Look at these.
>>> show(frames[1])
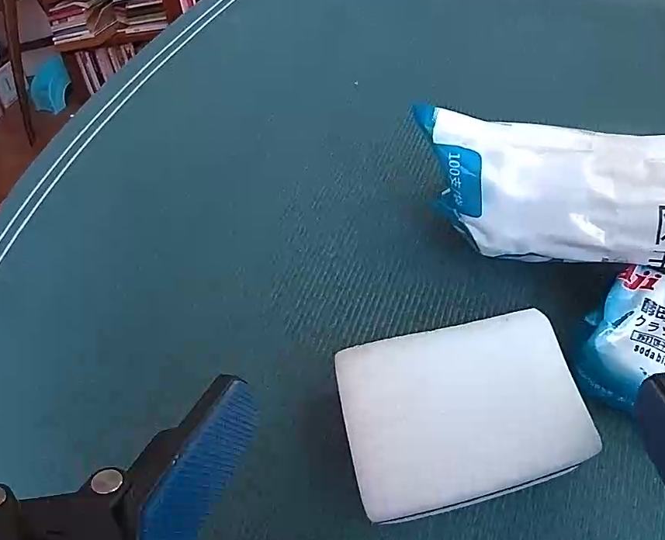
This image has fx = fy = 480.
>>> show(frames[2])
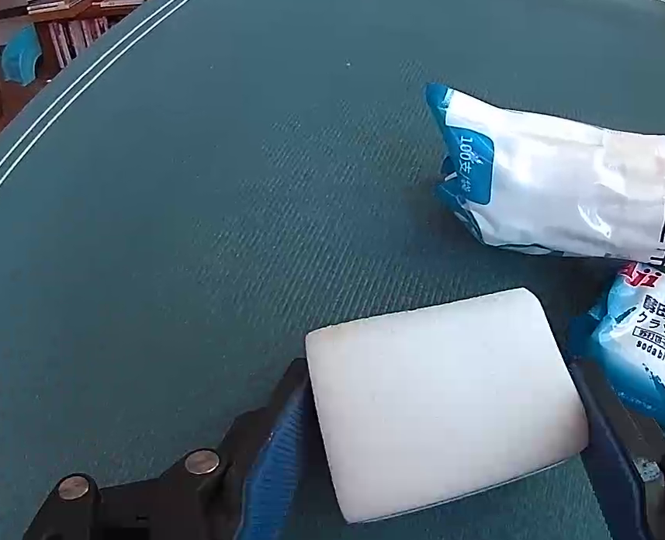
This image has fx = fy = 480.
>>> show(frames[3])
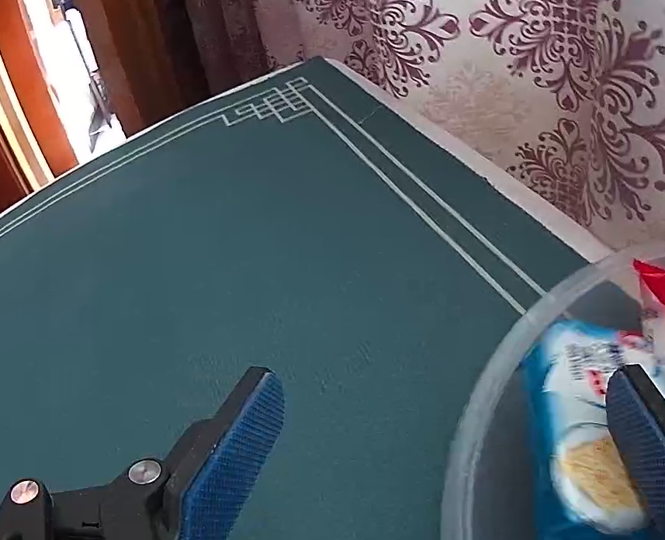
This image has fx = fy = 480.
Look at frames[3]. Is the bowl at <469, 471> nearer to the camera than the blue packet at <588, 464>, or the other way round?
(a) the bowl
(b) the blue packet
(b)
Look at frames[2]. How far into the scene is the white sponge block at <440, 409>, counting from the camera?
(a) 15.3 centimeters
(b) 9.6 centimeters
(b)
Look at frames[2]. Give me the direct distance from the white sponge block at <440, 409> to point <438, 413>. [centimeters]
0.1 centimeters
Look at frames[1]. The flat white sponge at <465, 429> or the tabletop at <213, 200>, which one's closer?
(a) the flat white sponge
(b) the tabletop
(a)
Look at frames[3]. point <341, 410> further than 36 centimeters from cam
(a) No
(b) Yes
(a)
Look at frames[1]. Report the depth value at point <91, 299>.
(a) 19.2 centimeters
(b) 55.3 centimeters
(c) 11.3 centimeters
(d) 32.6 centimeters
(a)
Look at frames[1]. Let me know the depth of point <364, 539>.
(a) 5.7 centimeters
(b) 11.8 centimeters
(b)
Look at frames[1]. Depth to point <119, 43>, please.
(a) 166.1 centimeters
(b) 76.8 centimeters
(a)
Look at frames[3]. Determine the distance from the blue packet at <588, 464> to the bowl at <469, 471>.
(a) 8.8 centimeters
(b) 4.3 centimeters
(b)
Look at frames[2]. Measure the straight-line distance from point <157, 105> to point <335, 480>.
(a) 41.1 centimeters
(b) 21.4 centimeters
(b)
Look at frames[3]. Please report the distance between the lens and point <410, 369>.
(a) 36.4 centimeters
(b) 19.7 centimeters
(b)
